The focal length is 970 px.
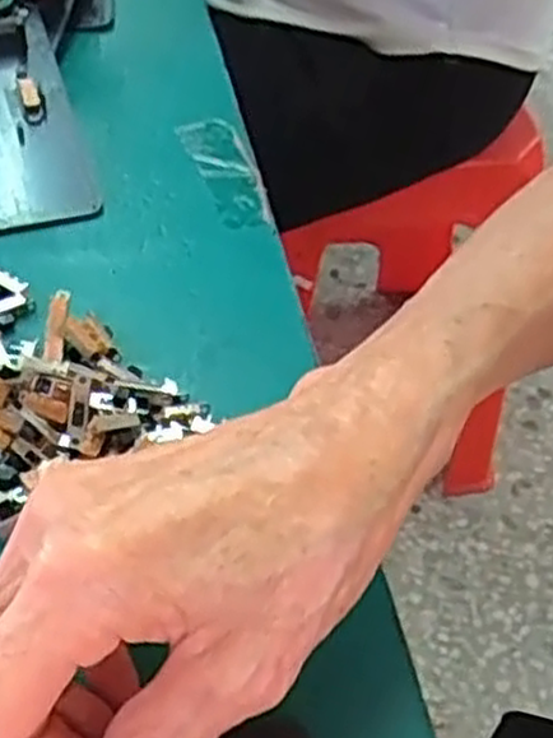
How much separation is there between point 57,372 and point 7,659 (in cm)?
14.2

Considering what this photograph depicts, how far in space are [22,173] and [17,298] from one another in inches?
2.83

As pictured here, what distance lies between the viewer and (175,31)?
19.49 inches

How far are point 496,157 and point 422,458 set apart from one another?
2.396 ft

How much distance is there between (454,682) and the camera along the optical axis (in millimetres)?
1085

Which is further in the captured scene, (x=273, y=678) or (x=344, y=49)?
(x=344, y=49)

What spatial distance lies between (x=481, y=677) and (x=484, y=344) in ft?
3.021

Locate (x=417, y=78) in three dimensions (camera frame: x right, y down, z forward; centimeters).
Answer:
(11.1, -23.1, 79.2)

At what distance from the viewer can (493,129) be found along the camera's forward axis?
2.859 feet

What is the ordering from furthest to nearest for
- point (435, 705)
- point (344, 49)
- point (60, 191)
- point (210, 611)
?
point (435, 705) > point (344, 49) > point (60, 191) > point (210, 611)

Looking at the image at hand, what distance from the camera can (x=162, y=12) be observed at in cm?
50.4

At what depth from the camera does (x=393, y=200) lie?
90.0 cm

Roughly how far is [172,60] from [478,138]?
0.458m

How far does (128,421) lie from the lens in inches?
12.13

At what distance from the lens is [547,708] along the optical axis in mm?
1078

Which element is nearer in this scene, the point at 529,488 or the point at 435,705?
the point at 435,705

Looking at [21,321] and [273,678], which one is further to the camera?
[21,321]

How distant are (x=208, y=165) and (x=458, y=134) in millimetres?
487

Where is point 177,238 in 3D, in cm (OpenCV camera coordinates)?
(-4.0, -5.2, 38.8)

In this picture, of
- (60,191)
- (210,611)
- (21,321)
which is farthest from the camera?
(60,191)

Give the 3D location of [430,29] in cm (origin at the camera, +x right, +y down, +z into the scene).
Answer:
(11.6, -25.7, 75.7)

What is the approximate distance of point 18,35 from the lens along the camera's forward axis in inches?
17.15

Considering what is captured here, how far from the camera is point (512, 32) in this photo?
0.806m
